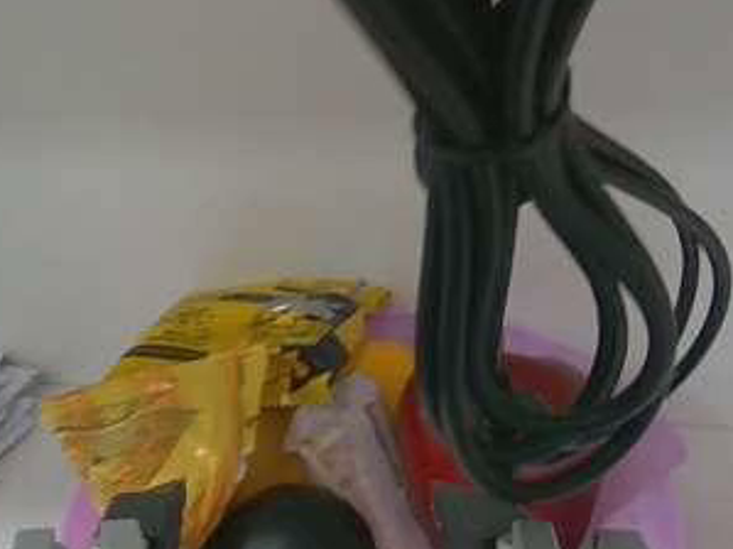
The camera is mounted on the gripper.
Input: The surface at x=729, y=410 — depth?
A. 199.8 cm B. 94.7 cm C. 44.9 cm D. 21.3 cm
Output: C.
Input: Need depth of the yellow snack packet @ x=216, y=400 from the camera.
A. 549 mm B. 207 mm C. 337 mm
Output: C.
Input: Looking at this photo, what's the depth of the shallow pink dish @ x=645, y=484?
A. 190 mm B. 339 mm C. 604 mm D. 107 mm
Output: B.
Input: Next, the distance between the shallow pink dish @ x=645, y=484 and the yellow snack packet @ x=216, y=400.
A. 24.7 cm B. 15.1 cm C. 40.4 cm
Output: B.
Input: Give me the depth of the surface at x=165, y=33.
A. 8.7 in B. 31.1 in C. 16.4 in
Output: C.
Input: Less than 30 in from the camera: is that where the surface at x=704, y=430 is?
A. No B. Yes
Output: B.
